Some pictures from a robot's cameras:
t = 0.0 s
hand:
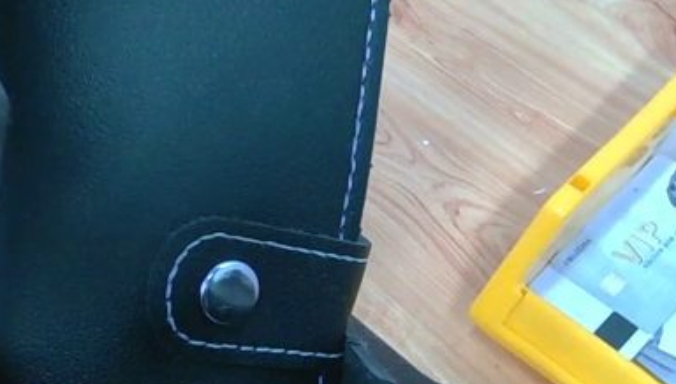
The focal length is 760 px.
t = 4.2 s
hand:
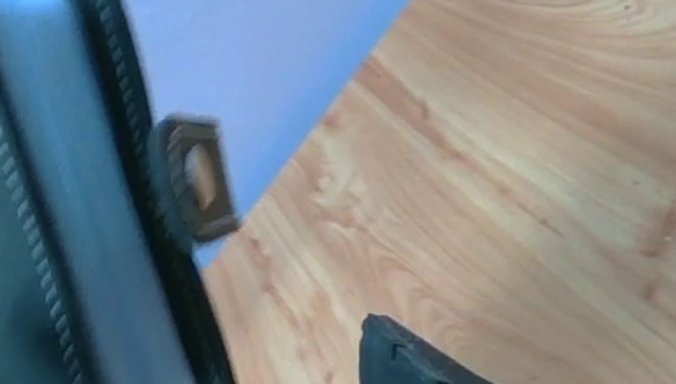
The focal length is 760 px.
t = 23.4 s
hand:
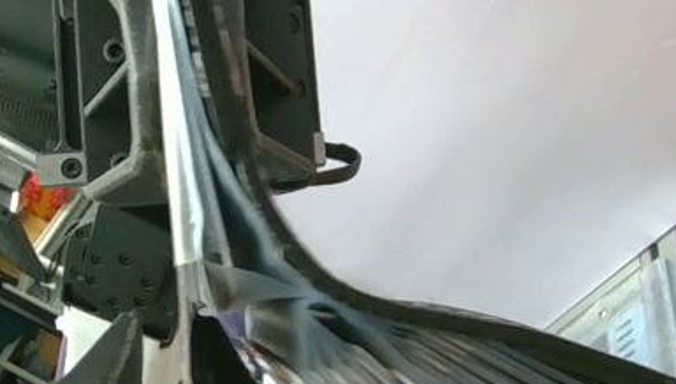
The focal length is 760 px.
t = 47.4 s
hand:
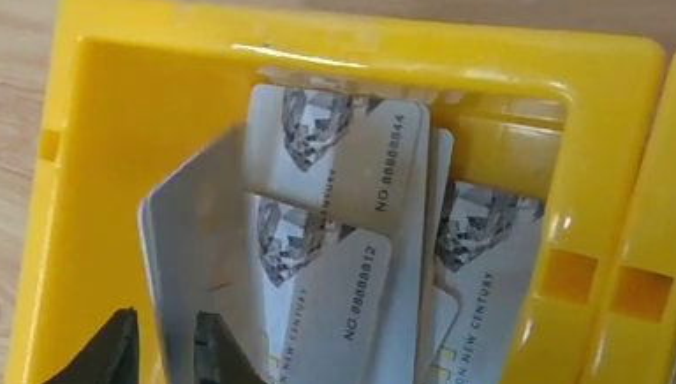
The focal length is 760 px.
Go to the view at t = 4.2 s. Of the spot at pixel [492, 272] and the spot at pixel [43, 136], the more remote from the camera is the spot at pixel [492, 272].
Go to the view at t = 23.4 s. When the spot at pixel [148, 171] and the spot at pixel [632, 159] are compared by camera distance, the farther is the spot at pixel [632, 159].
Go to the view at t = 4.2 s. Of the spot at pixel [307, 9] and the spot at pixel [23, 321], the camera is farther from the spot at pixel [307, 9].
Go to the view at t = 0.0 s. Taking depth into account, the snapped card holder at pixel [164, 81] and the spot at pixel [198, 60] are 0.006 metres apart.
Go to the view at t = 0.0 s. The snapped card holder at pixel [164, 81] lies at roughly 0.111 metres from the camera.
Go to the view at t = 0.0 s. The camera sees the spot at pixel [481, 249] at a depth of 0.405 metres.
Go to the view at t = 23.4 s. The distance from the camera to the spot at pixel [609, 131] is 0.626 metres.
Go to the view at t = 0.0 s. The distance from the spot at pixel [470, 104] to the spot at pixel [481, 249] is 0.090 metres.
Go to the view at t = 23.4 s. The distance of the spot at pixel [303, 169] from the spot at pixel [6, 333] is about 4.744 metres.
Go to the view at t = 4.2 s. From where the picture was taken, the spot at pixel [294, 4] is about 0.638 metres away.
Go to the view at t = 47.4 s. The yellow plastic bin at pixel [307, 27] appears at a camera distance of 0.135 metres.
